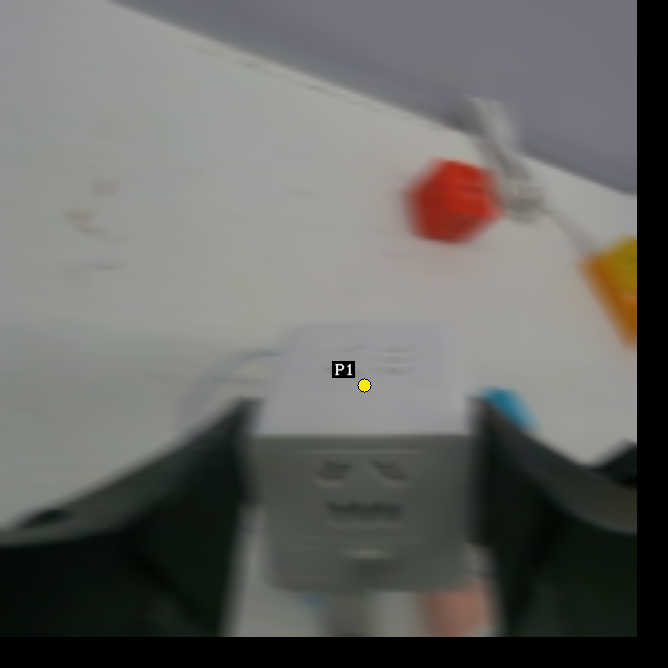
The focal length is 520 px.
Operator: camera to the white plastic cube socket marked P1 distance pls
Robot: 13.5cm
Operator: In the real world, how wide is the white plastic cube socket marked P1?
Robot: 5.6cm
